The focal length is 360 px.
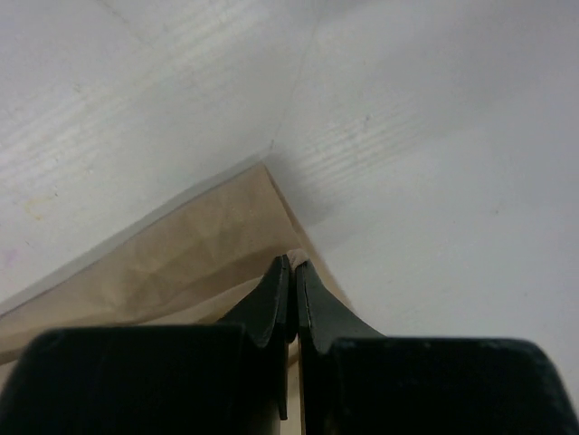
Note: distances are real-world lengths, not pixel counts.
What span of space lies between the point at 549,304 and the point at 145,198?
0.882 ft

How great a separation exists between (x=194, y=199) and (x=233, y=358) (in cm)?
15.7

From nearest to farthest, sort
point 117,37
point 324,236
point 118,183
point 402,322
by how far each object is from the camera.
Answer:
point 117,37 < point 118,183 < point 324,236 < point 402,322

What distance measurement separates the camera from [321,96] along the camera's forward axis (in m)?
0.172

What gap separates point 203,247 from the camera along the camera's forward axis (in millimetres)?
193

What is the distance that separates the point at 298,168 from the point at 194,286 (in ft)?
0.291

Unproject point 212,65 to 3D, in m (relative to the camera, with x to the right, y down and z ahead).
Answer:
(-0.039, -0.072, 0.162)

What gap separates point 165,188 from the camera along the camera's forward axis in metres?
0.183

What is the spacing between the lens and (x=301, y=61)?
164 millimetres

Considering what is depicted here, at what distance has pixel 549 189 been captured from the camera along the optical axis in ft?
0.673

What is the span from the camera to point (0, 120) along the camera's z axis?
162 millimetres

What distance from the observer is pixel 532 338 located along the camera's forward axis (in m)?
0.255

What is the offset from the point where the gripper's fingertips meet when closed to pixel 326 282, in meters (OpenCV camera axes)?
(0.019, 0.018, 0.067)

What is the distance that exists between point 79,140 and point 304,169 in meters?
0.110

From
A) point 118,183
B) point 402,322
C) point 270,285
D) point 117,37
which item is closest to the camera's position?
point 270,285

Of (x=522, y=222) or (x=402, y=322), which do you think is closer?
(x=522, y=222)

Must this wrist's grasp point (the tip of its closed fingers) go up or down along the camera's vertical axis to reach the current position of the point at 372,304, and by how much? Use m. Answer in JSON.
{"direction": "down", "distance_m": 0.034}

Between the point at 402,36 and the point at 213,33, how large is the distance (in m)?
0.086

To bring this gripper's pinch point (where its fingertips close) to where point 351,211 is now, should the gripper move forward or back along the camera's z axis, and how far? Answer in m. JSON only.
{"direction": "forward", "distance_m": 0.049}

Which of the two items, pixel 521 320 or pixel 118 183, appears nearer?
pixel 118 183

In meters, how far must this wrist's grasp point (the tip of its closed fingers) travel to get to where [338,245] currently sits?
0.063

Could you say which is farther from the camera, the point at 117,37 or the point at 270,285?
the point at 117,37

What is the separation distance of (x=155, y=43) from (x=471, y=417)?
17.6 centimetres

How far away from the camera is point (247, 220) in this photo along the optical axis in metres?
0.190

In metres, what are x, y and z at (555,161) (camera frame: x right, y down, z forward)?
(0.145, -0.035, 0.198)

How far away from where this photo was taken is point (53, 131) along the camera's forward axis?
0.166 meters

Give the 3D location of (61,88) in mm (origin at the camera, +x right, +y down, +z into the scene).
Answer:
(-107, -61, 159)
